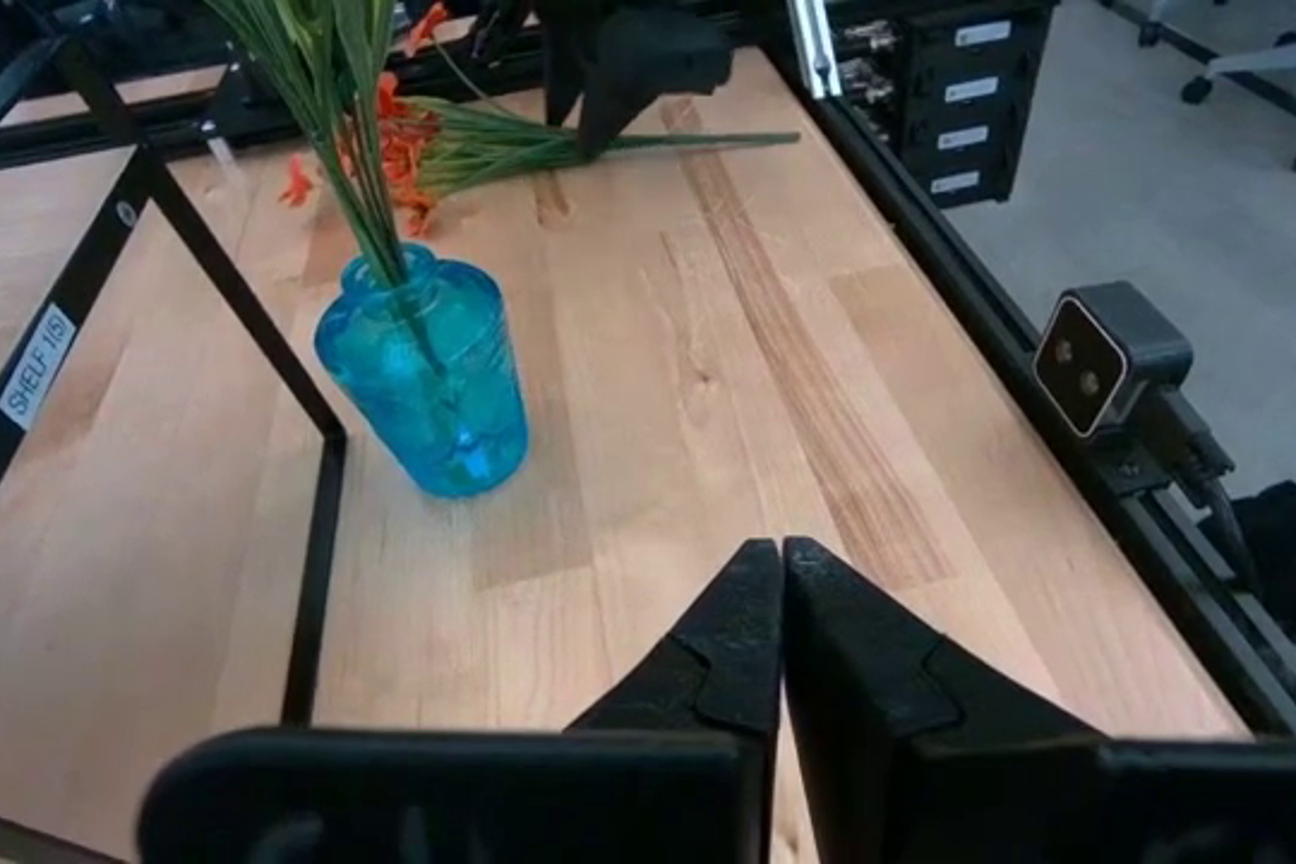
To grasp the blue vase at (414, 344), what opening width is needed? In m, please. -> Around 0.066 m across.
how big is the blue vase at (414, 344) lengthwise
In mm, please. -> My estimate is 106 mm.
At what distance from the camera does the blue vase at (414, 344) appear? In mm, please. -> Around 278 mm.
